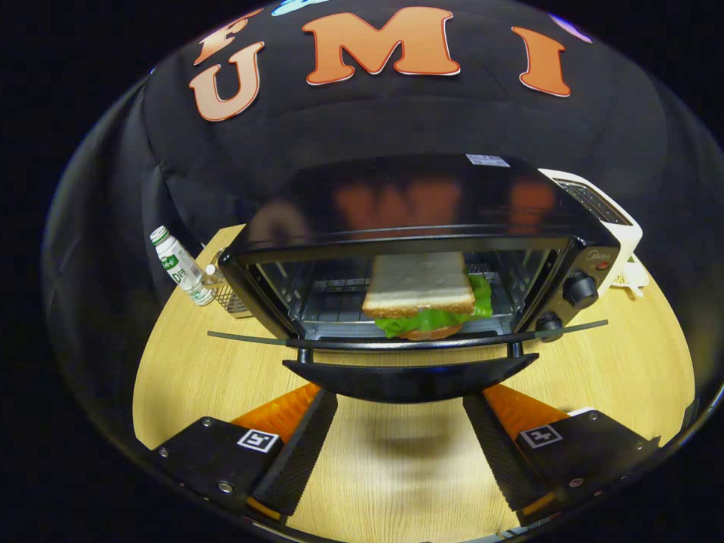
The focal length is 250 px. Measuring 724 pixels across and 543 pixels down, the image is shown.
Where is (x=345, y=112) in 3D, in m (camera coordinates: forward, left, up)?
(0.467, 0.056, 0.428)

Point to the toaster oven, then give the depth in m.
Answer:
(418, 219), 0.164 m

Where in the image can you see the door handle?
[407,379]

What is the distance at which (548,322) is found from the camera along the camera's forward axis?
0.189 m

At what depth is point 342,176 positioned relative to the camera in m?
0.257

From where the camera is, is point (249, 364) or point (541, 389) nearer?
point (541, 389)

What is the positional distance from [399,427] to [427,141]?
2.061 feet

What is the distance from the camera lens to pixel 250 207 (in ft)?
2.391

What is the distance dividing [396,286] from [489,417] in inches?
6.14

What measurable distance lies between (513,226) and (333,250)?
0.404 ft

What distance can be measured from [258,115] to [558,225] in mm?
697

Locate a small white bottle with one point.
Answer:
(179, 265)

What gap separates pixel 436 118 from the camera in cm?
44.8

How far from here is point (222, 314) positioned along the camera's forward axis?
390 millimetres

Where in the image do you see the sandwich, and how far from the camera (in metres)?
[422,302], 0.204 metres

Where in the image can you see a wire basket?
(228, 296)

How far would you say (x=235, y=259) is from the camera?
0.177 m

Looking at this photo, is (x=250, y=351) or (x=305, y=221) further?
(x=250, y=351)

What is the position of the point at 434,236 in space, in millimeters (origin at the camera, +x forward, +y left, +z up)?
(146, -44, 25)

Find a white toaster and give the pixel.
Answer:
(611, 215)

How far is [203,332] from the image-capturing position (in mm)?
365

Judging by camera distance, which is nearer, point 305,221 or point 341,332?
point 305,221

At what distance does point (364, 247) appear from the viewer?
15.6 cm
